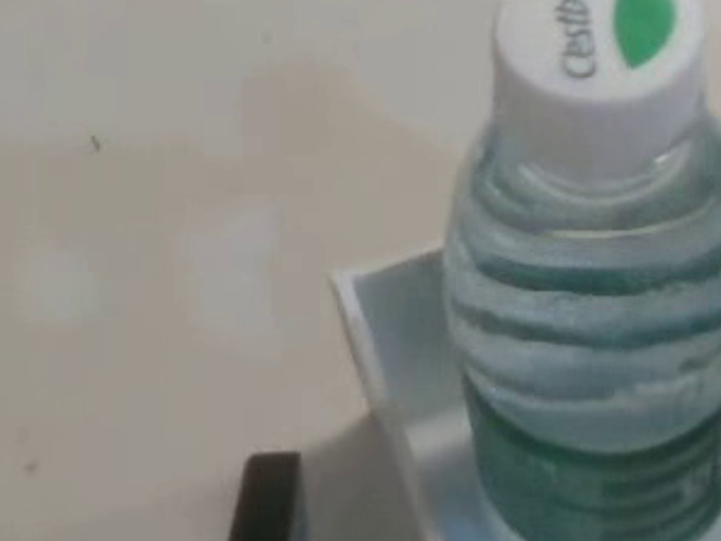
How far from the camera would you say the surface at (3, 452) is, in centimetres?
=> 40.7 centimetres
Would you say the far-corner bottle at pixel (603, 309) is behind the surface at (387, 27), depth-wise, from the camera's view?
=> no
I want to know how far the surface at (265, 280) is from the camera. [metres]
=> 0.425 metres
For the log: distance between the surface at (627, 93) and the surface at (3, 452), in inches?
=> 9.6 inches
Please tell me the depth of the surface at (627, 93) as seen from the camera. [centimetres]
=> 22.1 centimetres
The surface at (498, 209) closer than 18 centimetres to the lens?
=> no
